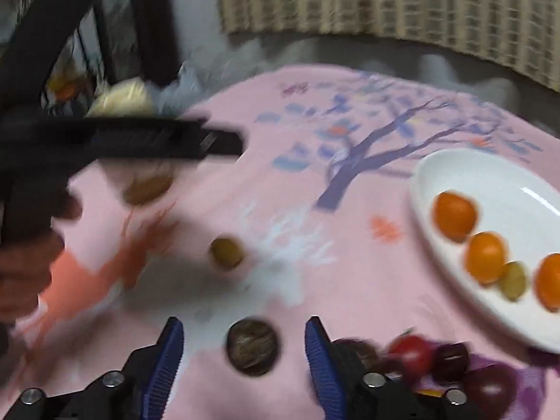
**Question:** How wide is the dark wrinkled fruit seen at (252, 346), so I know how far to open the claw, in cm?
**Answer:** About 3.4 centimeters.

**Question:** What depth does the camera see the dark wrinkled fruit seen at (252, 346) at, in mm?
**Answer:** About 164 millimeters.

